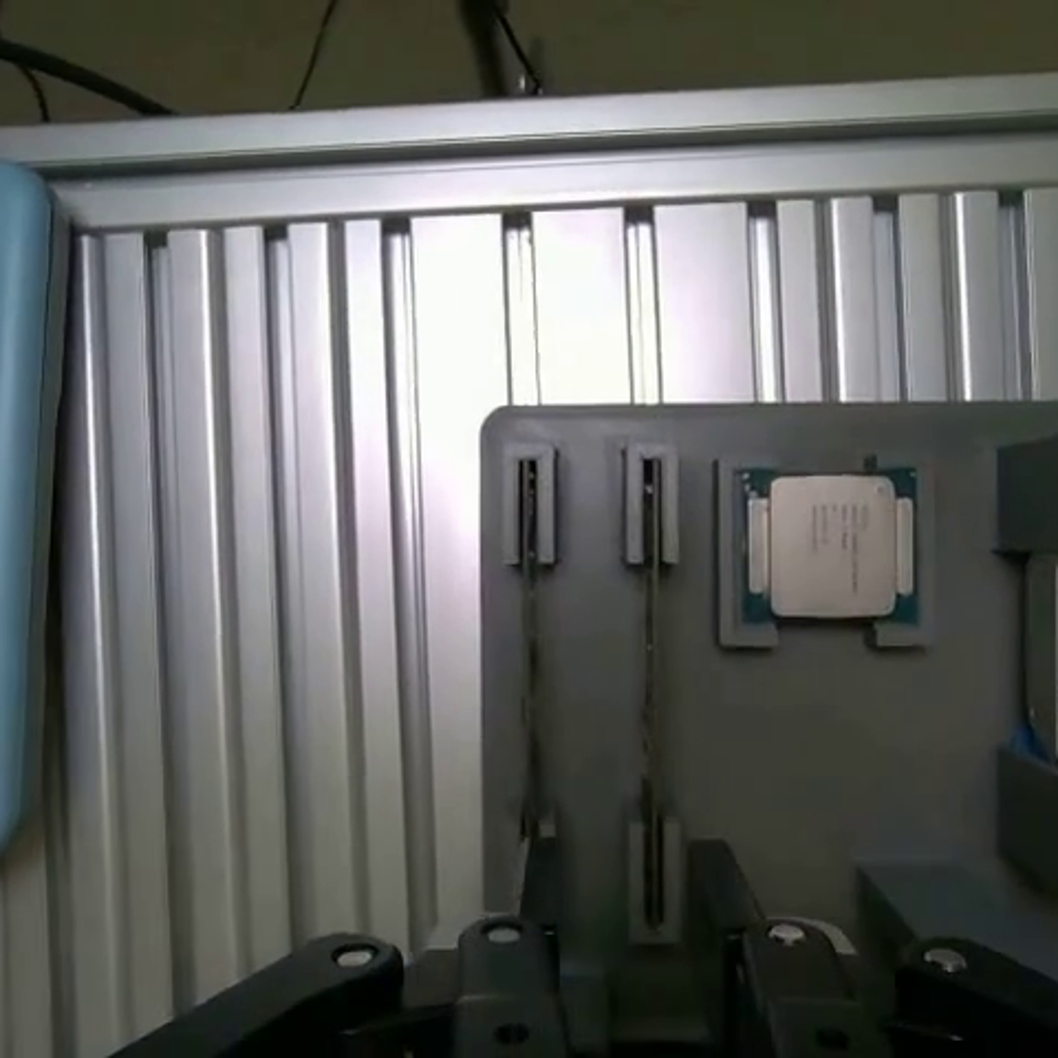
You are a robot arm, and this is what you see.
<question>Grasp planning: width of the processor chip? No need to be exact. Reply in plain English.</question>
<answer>It's about 4 cm across.</answer>
